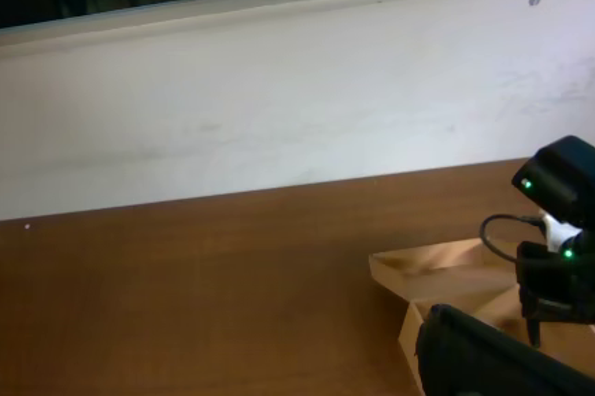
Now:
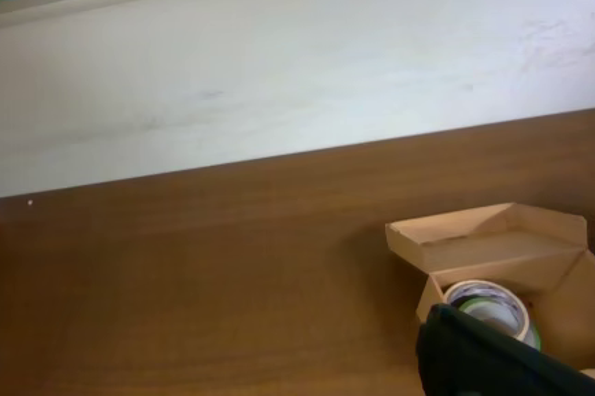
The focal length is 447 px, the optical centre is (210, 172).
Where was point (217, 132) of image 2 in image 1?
[213, 163]
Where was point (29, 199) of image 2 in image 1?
[26, 223]
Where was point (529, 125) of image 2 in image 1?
[507, 167]
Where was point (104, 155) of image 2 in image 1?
[103, 182]
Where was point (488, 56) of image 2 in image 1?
[468, 101]
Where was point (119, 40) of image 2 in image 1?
[126, 73]
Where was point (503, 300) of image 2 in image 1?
hidden
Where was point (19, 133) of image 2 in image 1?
[22, 158]
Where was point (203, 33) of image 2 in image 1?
[205, 70]
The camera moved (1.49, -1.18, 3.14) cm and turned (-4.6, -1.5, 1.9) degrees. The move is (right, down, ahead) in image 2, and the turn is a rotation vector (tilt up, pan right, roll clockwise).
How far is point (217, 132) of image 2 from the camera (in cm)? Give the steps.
Match in image 1: (213, 163)
Lens distortion: small
Without the rotation = (213, 163) rotated by (4.6, 1.5, -1.9) degrees = (224, 127)
Disparity in x = 224 − 217 = 7 px, too small to triangulate
Estimated depth ≈ 83.3 cm
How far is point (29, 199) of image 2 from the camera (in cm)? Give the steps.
Match in image 1: (26, 223)
Lens distortion: small
Without the rotation = (26, 223) rotated by (4.6, 1.5, -1.9) degrees = (42, 192)
Disparity in x = 42 − 29 = 13 px
Pixels from centre = 42 − 210 = -168 px
Depth = (focal length × move right − pixels from centre × move ahead) ÷ disparity = (447 × 1.49 − (-168) × 3.14) ÷ 13 = (666.03 − (-527.52)) ÷ 13 = 1193.55 ÷ 13 = 91.8 cm
